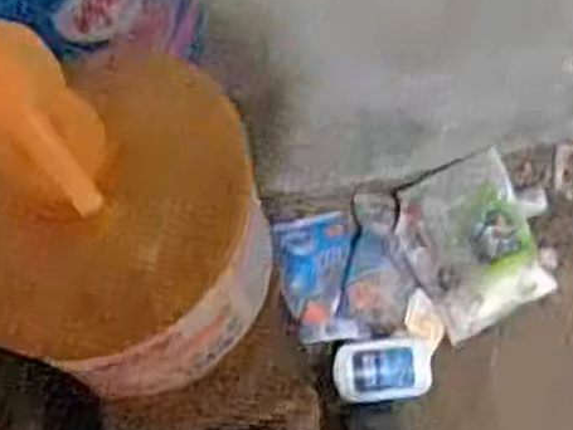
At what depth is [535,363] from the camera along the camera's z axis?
1.056 metres

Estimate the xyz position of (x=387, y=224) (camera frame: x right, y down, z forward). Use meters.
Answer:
(0.108, 0.010, 1.068)

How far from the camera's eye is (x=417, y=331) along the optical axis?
3.463 feet

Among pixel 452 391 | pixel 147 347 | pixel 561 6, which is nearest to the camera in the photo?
pixel 147 347

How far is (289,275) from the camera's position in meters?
1.053

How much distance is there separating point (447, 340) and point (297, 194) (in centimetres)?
22.4

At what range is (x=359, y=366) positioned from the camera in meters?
1.043

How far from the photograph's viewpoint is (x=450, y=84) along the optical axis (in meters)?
0.870

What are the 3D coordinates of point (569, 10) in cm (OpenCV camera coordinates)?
(21.4, -15.5, 75.5)

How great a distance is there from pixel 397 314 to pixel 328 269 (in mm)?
88

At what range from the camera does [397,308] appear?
1059 mm

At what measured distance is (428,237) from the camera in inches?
42.02

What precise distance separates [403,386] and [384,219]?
7.08 inches

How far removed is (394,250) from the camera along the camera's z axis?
1067 mm

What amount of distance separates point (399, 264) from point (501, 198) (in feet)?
0.433

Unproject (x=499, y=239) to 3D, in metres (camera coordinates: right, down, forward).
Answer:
(0.230, 0.026, 1.067)

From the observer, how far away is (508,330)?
106.0 centimetres

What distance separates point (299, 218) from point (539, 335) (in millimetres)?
290

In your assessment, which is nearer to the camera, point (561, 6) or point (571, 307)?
point (561, 6)

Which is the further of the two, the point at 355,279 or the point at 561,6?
the point at 355,279

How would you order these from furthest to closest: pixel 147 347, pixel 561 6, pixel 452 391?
1. pixel 452 391
2. pixel 561 6
3. pixel 147 347

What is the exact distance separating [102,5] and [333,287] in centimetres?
66.6
